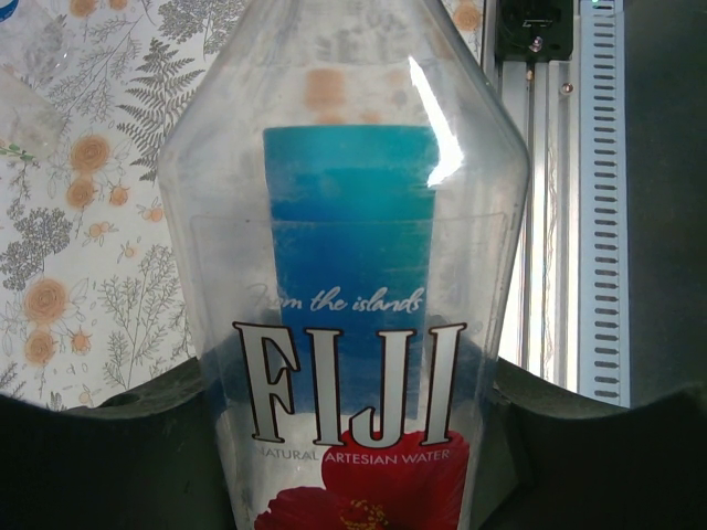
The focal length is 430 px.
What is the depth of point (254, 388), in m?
0.070
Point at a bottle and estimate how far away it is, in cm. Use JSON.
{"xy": [345, 166], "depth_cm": 5.8}
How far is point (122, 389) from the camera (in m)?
0.373
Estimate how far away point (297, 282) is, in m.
0.060
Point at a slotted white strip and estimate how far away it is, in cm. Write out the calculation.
Position in the image: (604, 369)
Endpoints: (581, 203), (626, 203)
Size in pixels = 626 - 581 = 45 px
Physical size ≈ 3.9 cm
Depth = focal length * physical size / size in pixels = 430 * 3.9 / 45 = 37.3 cm
